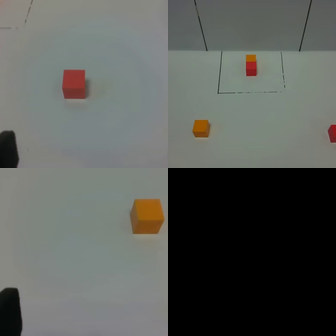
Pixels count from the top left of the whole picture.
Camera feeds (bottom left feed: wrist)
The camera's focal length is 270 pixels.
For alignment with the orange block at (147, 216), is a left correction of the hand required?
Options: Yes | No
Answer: No
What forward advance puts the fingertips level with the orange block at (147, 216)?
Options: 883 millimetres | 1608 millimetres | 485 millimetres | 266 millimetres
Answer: 266 millimetres
